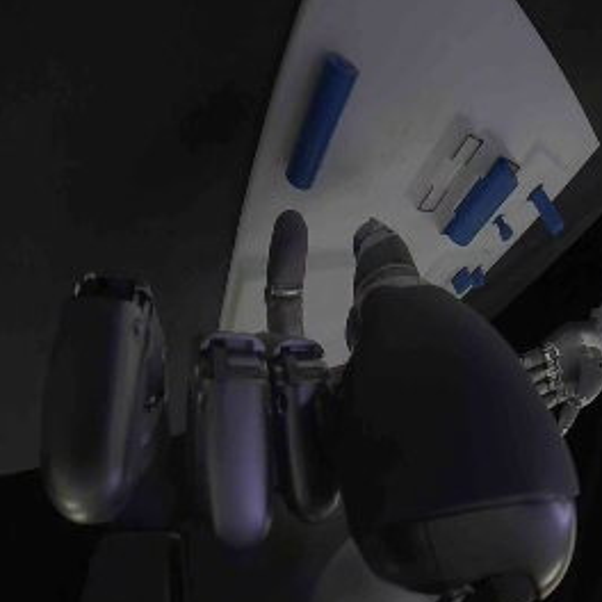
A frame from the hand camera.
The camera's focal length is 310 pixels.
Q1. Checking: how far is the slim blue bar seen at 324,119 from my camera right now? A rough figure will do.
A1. 5 in.

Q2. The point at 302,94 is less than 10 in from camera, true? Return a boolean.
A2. True

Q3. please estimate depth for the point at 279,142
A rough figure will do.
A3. 5 in.

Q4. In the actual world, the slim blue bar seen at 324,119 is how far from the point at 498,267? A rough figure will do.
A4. 18 in.

